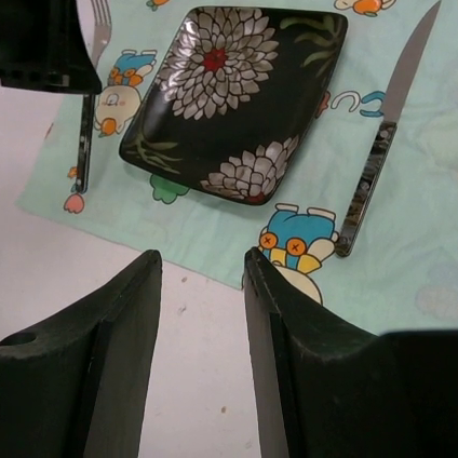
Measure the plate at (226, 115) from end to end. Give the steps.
Real size ≈ 19.4 cm
Opposite edges: (189, 187), (278, 9)
Size in the image = √((278 - 189)² + (187 - 9)²) = 199 px
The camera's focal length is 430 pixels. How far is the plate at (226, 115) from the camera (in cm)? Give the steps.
Distance from the camera = focal length · real size / size in the image = 430 · 19.4 / 199 = 41.9 cm
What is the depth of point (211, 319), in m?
0.366
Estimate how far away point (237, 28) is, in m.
0.439
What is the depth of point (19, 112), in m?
0.610
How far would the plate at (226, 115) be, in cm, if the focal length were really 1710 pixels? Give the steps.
Distance from the camera = focal length · real size / size in the image = 1710 · 19.4 / 199 = 166.7 cm
